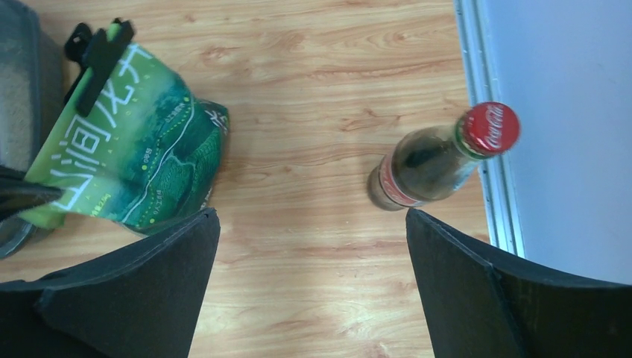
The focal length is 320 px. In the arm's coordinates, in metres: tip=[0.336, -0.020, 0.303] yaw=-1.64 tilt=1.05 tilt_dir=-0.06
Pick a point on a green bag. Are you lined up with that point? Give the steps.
Green bag: pixel (130, 156)
Spot straight below the gripper: (317, 228)
Gap right in the picture ≈ -0.172 m
Gap up in the picture ≈ 0.064 m
Picture right, in the arm's axes = (cos(yaw), sin(yaw)) = (cos(-1.64), sin(-1.64)) = (-0.069, -0.998)
Picture up, in the arm's axes = (-sin(yaw), cos(yaw)) = (0.998, -0.069)
Move = gap right × picture right + gap up × picture up = -0.172 × (-0.069, -0.998) + 0.064 × (0.998, -0.069) = (0.076, 0.167) m
Goal = tip + move = (0.336, -0.020) + (0.076, 0.167) = (0.412, 0.147) m
Length of the move = √(0.076² + 0.167²) = 0.183 m
Lined up (within 0.02 m)? 0.183 ≥ 0.02, so no
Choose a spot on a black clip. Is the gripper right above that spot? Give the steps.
Black clip: pixel (95, 52)
Spot straight below the gripper: (317, 228)
Gap right in the picture ≈ -0.166 m
Gap up in the picture ≈ 0.132 m
Picture right, in the arm's axes = (cos(yaw), sin(yaw)) = (cos(-1.64), sin(-1.64)) = (-0.069, -0.998)
Picture up, in the arm's axes = (-sin(yaw), cos(yaw)) = (0.998, -0.069)
Move = gap right × picture right + gap up × picture up = -0.166 × (-0.069, -0.998) + 0.132 × (0.998, -0.069) = (0.143, 0.157) m
Goal = tip + move = (0.336, -0.020) + (0.143, 0.157) = (0.479, 0.137) m
Length of the move = √(0.143² + 0.157²) = 0.212 m
Lined up (within 0.02 m)? 0.212 ≥ 0.02, so no
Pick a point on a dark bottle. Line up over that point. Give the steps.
Dark bottle: pixel (424, 171)
Spot straight below the gripper: (317, 228)
Gap right in the picture ≈ 0.083 m
Gap up in the picture ≈ 0.035 m
Picture right, in the arm's axes = (cos(yaw), sin(yaw)) = (cos(-1.64), sin(-1.64)) = (-0.069, -0.998)
Picture up, in the arm's axes = (-sin(yaw), cos(yaw)) = (0.998, -0.069)
Move = gap right × picture right + gap up × picture up = 0.083 × (-0.069, -0.998) + 0.035 × (0.998, -0.069) = (0.029, -0.085) m
Goal = tip + move = (0.336, -0.020) + (0.029, -0.085) = (0.365, -0.105) m
Length of the move = √(0.029² + (-0.085)²) = 0.090 m
Lined up already (within 0.02 m)? 0.090 ≥ 0.02, so no
